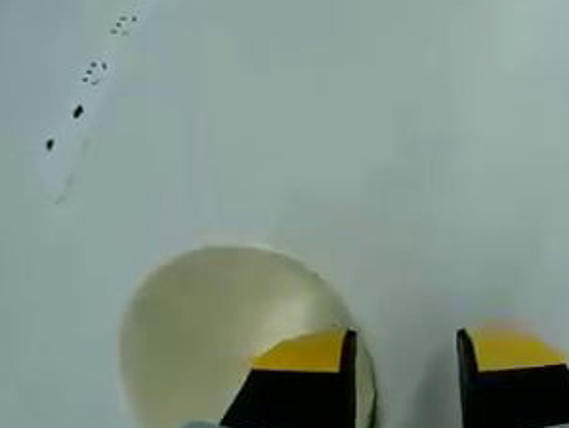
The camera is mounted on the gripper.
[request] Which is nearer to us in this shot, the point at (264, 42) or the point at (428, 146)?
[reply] The point at (428, 146).
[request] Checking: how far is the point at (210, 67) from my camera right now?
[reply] 22.7 centimetres.
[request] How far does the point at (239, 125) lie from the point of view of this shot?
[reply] 21.0 centimetres.
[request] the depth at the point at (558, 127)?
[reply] 15.5 centimetres.
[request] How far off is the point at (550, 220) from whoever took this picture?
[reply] 14.8 centimetres.
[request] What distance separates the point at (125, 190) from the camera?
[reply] 22.5 centimetres.
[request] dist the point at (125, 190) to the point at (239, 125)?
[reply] 8.0 centimetres.
